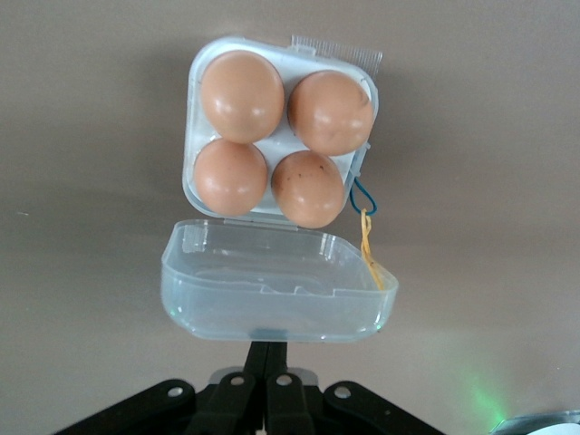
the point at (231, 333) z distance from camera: 150mm
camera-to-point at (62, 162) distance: 220mm
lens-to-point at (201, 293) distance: 148mm
